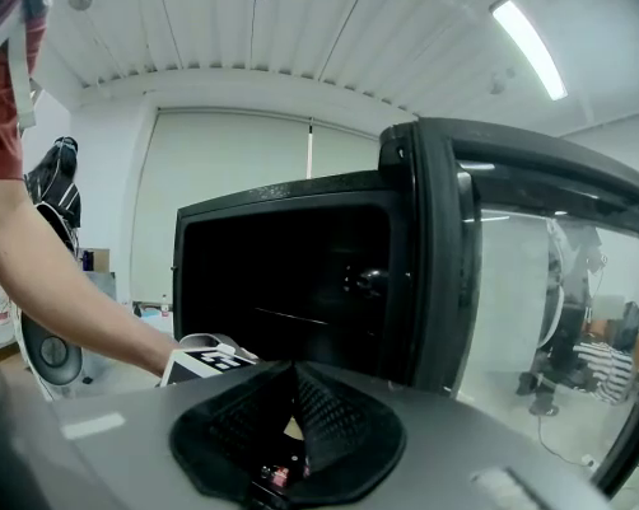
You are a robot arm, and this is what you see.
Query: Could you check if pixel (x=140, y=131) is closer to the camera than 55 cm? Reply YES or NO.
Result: NO
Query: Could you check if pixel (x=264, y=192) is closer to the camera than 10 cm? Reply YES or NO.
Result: NO
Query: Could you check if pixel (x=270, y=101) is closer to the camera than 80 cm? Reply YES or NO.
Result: NO
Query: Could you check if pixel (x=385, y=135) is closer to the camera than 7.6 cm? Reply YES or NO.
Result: NO
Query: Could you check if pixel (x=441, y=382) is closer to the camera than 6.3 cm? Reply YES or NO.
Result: NO
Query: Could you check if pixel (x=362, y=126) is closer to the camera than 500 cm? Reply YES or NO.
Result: YES
